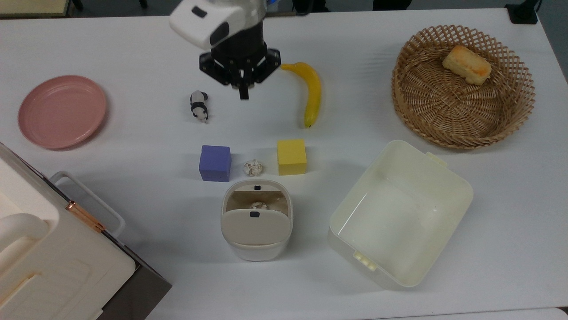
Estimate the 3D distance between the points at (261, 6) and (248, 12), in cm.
2.2
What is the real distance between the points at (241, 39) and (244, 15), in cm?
4.4
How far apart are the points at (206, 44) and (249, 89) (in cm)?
19.3
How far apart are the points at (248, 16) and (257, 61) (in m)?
0.113
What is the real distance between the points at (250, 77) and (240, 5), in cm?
16.0
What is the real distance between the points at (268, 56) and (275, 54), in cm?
1.3
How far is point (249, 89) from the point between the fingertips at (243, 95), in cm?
2.6
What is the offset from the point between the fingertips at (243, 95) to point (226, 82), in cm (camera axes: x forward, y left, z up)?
-5.2, 2.2, 1.1
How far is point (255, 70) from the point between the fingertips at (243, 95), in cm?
5.9
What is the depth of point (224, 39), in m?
0.530
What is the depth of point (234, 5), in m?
0.471
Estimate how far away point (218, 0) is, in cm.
46.7
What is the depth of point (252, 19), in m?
0.501
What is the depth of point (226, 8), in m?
0.470
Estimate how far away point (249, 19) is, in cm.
49.7
